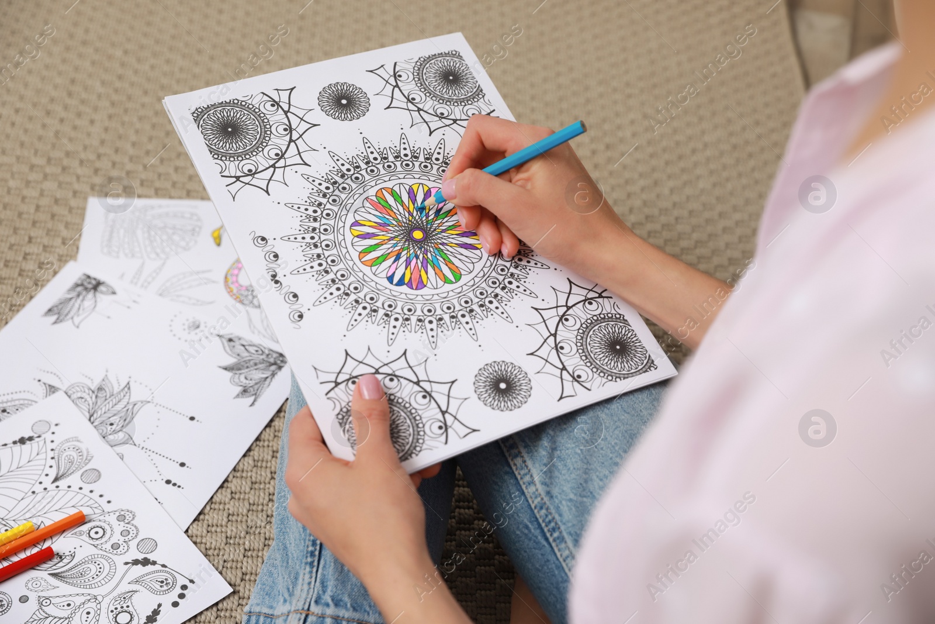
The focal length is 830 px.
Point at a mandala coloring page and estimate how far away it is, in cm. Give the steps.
Pixel: (400, 254)
Edges: (238, 82), (553, 416)
Size in the image = sqrt((553 - 238)^2 + (416 - 82)^2) = 459 px
True size: about 29.8 cm
Distance = focal length * true size / size in the image = 830 * 29.8 / 459 = 53.9 cm
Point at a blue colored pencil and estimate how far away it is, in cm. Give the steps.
Pixel: (522, 155)
Edges: (421, 206), (584, 126)
Size in the image = sqrt((584 - 421)^2 + (206 - 126)^2) = 182 px
True size: about 12.0 cm
Distance = focal length * true size / size in the image = 830 * 12.0 / 182 = 54.7 cm
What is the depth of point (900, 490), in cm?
32.0
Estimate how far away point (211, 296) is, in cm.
71.4
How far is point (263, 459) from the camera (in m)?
0.679
